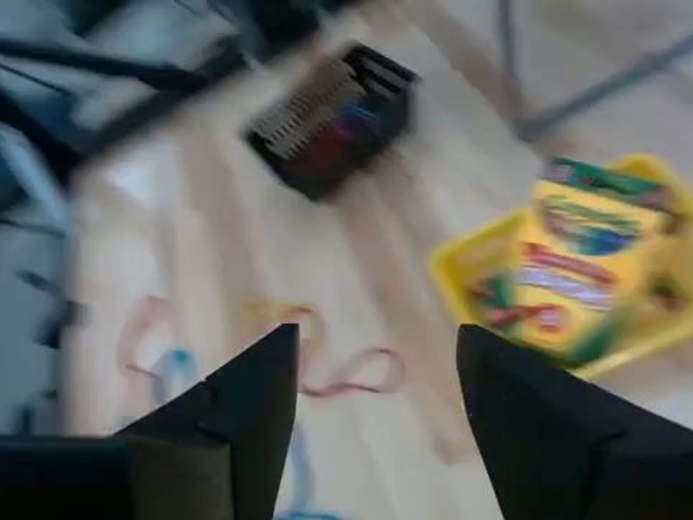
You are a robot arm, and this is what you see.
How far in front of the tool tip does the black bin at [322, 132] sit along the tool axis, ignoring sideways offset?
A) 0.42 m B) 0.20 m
A) 0.42 m
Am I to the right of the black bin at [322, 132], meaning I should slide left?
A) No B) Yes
B) Yes
